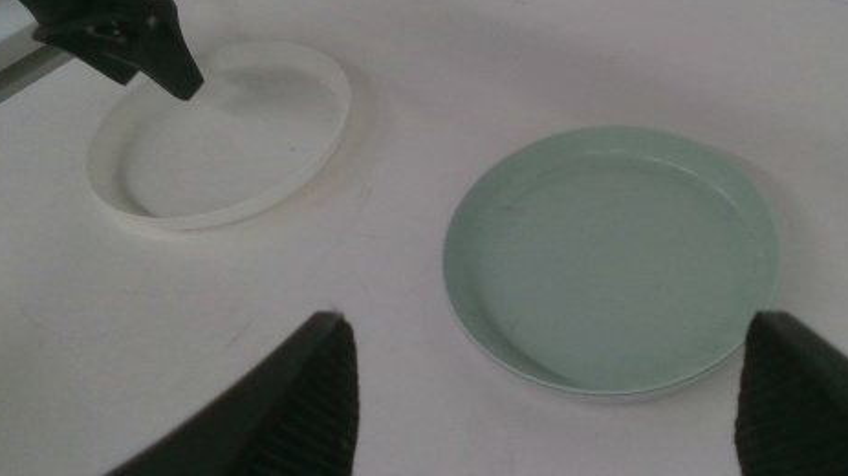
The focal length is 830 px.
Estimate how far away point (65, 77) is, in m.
0.703
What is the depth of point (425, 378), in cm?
44.0
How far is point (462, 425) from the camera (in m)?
0.416
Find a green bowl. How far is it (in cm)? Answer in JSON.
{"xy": [608, 253], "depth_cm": 47.8}
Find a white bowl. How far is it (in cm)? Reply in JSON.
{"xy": [222, 132], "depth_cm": 61.4}
